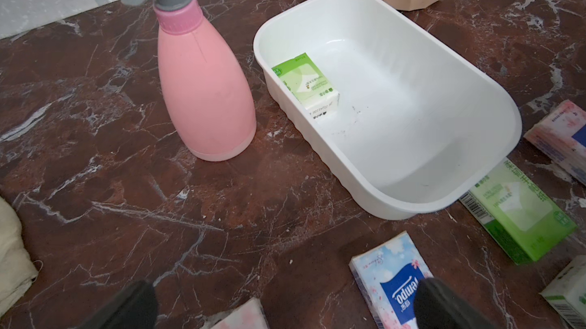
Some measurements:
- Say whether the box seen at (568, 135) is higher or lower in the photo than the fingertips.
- higher
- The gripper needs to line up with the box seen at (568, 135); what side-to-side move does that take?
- right 27.4 centimetres
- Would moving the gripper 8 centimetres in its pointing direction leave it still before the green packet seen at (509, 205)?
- yes
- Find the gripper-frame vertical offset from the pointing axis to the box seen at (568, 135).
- down 2.9 centimetres
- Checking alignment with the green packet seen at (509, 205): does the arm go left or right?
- right
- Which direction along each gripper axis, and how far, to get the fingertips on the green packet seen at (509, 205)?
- right 19.0 centimetres / down 6.4 centimetres / forward 11.9 centimetres
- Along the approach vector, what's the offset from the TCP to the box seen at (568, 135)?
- approximately 17.3 centimetres
